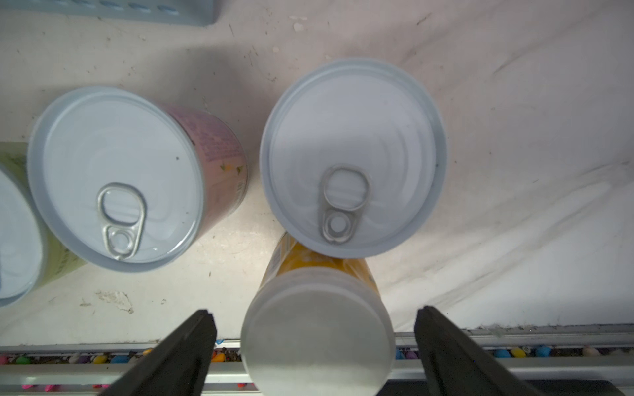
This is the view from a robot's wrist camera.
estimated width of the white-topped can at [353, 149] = 7.7 cm.
